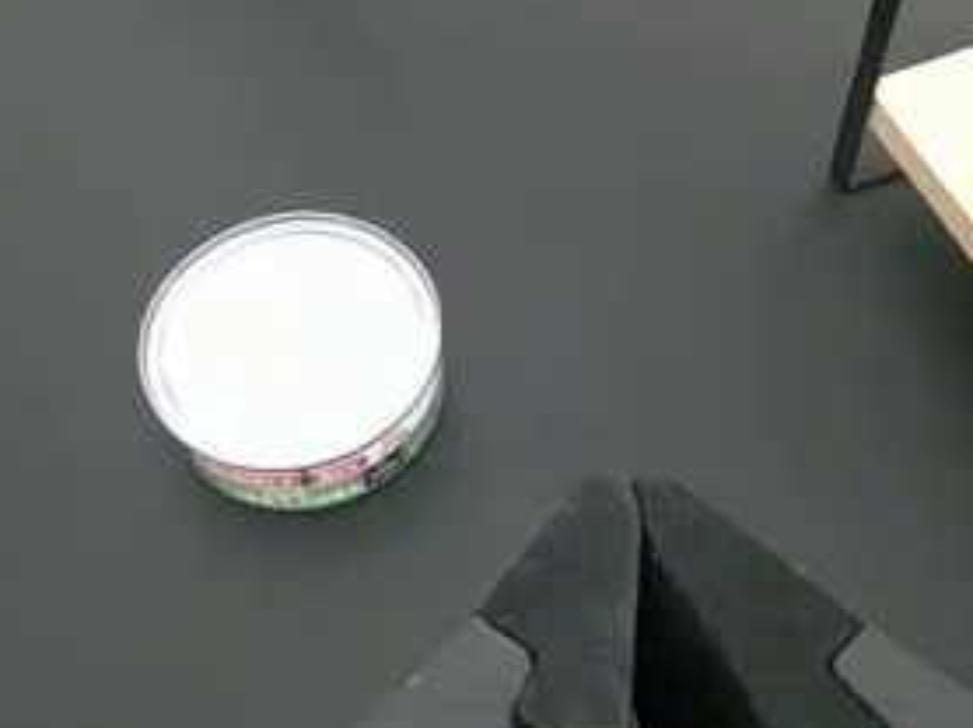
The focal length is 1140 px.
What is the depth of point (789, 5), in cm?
44.6
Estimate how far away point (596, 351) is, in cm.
36.1
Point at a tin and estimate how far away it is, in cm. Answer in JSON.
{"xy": [288, 348], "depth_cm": 32.5}
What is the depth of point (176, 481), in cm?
33.6
